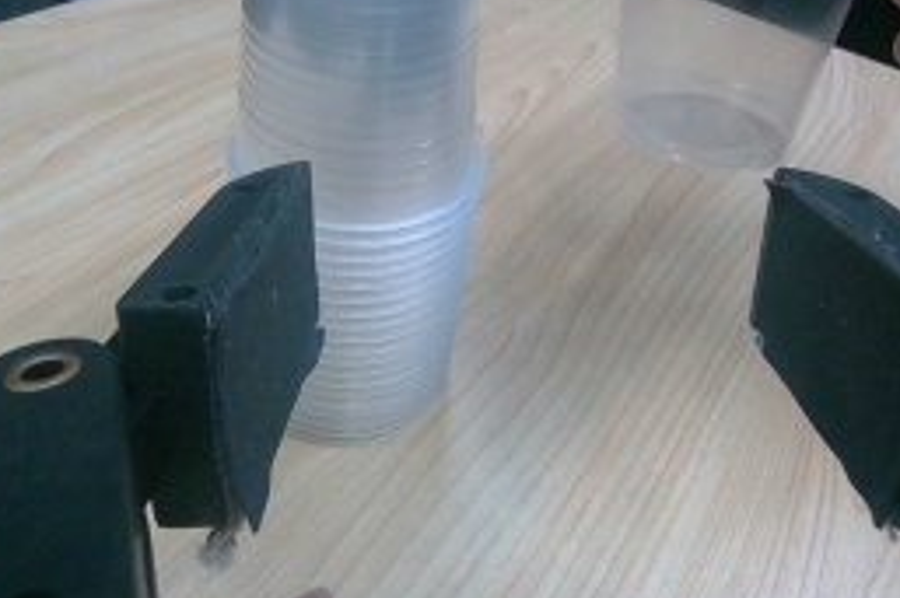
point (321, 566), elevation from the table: 0.0 centimeters
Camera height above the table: 21.2 centimeters
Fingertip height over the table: 13.9 centimeters
